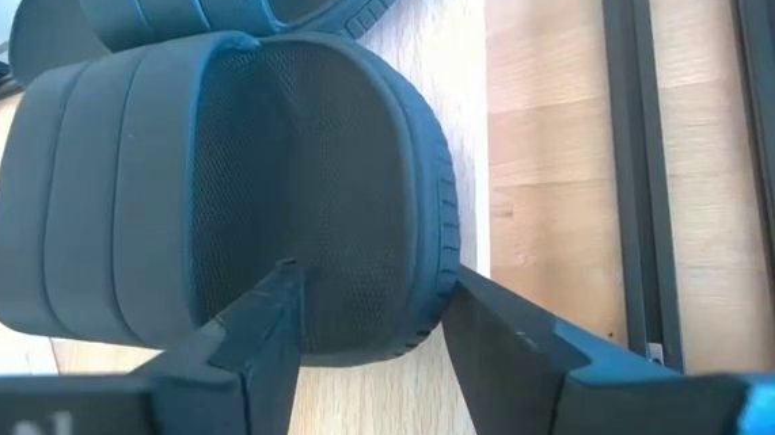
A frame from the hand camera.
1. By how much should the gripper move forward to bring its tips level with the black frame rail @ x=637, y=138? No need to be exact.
That'd be 13cm.
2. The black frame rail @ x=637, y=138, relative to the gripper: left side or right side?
Pretty sure it's right.
